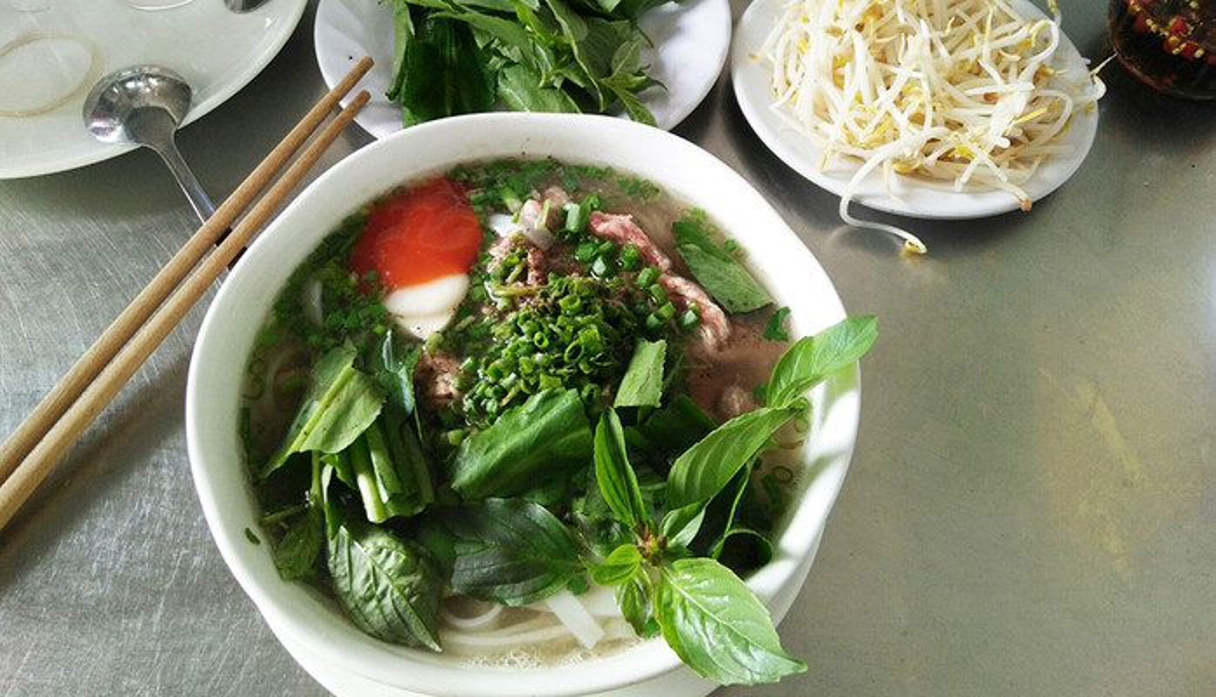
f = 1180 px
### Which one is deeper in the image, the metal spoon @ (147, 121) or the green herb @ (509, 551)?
the metal spoon

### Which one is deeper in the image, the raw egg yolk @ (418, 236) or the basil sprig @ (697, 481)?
the raw egg yolk

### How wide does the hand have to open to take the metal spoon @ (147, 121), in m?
0.038 m

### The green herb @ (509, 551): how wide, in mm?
28 mm

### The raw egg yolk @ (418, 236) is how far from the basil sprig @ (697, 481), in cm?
13.4 cm

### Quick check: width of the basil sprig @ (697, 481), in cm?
7.0 cm

